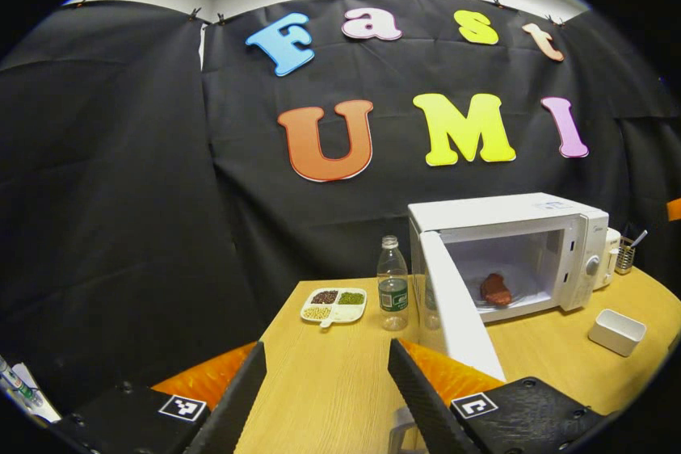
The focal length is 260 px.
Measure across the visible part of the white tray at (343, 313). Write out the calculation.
True size ≈ 15.1 cm
Edges: (301, 307), (364, 307)
Apparent size = 364 - 301 = 63 px
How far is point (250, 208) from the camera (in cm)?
80.8
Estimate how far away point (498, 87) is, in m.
0.656
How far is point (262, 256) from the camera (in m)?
0.837
